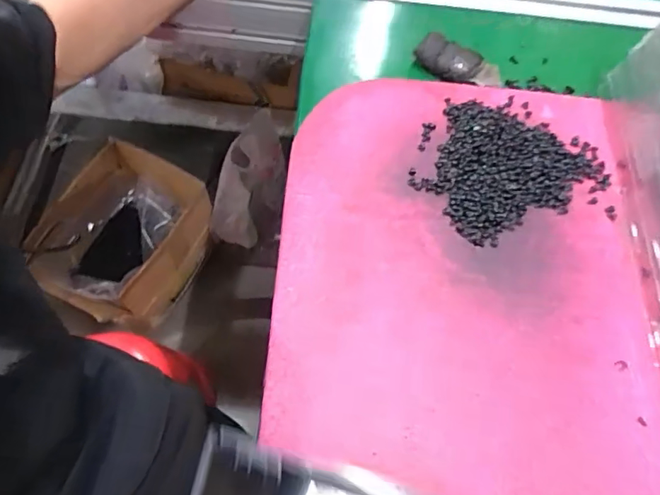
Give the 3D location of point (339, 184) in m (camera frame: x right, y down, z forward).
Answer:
(0.007, -0.046, 0.369)

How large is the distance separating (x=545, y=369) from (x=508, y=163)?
5.81 inches

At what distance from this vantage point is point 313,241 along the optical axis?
1.135 feet

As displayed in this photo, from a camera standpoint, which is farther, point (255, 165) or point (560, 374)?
point (255, 165)

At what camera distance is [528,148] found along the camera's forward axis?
1.279 feet

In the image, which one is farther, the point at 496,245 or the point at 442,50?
the point at 442,50

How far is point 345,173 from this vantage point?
1.222 feet

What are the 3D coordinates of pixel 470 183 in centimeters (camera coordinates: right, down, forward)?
(10.0, -4.6, 37.7)

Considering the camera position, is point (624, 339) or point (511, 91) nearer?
point (624, 339)

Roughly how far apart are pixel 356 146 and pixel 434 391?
0.182 meters

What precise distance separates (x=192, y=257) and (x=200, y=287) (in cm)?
17.1

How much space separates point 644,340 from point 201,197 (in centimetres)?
79.0

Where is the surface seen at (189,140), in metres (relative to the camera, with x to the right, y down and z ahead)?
(-0.327, -0.249, 1.159)

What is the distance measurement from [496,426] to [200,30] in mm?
452

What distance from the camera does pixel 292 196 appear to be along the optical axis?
361 mm

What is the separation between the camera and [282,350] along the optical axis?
12.25 inches

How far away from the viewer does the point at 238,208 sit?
0.989 metres

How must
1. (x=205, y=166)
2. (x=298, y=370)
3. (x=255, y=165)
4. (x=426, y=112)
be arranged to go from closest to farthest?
(x=298, y=370)
(x=426, y=112)
(x=255, y=165)
(x=205, y=166)

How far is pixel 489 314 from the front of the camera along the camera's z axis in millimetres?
340

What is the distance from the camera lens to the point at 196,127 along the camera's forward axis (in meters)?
1.142

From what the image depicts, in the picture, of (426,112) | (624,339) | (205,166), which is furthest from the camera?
(205,166)

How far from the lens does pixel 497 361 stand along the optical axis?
326 millimetres

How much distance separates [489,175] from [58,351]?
1.109 feet
